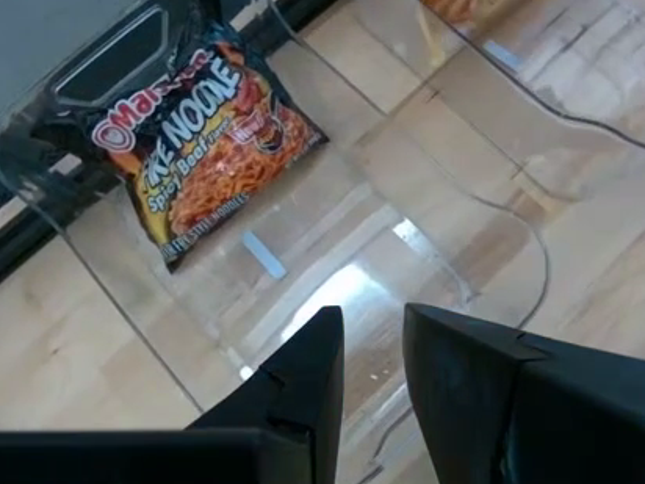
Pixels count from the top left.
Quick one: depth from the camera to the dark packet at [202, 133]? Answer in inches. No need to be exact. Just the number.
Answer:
12
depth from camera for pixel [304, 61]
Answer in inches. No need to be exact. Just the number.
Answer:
15
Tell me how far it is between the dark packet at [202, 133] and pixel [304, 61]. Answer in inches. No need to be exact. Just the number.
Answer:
5
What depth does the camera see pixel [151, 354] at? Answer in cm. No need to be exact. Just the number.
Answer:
33
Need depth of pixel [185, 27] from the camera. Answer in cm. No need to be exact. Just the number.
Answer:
29
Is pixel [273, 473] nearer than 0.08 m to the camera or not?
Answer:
Yep
